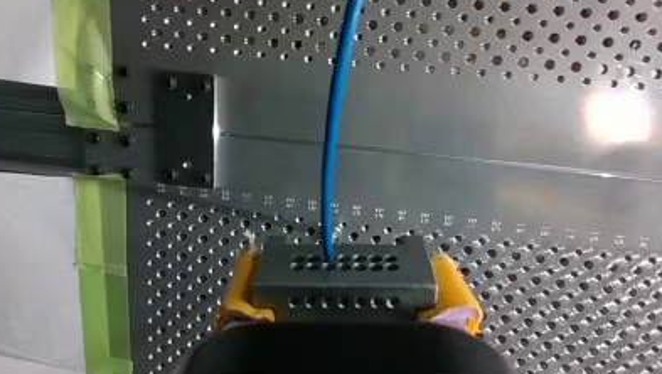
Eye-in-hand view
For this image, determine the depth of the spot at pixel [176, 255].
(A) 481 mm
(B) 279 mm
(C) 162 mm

A

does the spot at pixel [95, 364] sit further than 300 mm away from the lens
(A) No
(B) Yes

B

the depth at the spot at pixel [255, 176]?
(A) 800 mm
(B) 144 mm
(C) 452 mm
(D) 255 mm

C

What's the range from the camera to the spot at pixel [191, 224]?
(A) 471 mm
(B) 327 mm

A

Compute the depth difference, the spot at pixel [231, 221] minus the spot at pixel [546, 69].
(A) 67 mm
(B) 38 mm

A

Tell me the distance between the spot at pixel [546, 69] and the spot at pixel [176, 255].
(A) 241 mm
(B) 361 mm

B

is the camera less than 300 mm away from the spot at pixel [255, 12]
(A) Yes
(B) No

B

